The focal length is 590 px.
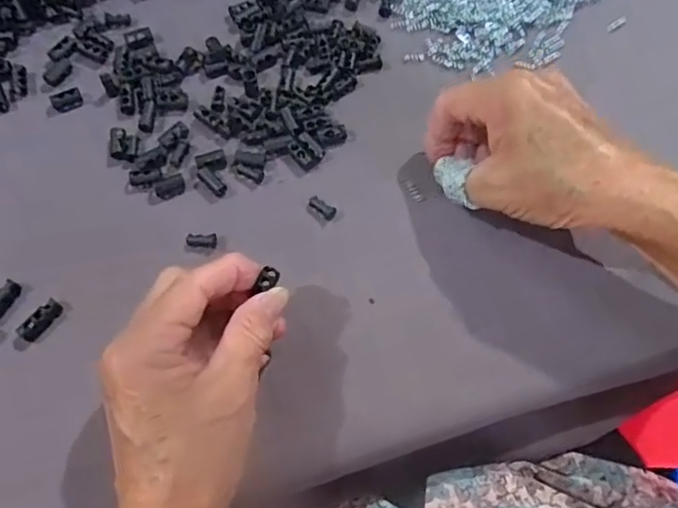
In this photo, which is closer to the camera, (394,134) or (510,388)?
(510,388)

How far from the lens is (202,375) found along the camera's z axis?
24.9 cm

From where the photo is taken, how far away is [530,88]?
0.289m

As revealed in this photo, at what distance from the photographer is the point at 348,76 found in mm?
382

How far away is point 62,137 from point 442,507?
1.025ft

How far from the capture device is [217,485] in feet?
0.789

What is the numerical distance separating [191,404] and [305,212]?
14.0 centimetres

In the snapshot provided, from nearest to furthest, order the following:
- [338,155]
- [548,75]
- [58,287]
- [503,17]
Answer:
[548,75] → [58,287] → [338,155] → [503,17]

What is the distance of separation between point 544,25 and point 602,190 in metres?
0.190

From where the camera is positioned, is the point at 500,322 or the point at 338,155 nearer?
the point at 500,322

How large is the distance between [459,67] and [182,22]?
0.626ft

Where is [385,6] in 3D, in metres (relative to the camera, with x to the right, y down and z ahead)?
(0.033, -0.172, 0.408)

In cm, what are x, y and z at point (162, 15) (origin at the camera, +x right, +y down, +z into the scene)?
(-12.1, -16.4, 40.2)

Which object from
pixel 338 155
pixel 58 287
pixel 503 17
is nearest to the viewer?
pixel 58 287

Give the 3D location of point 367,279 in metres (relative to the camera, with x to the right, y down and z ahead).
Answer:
(0.016, 0.015, 0.328)

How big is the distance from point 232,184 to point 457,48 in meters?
0.177

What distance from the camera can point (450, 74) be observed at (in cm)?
38.9

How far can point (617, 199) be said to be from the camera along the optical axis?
265 millimetres

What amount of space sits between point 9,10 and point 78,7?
0.043m

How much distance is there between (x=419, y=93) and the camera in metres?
0.383

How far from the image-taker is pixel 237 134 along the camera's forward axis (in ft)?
1.192

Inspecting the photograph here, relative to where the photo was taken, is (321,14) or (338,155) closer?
(338,155)

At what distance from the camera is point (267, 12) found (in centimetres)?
39.9
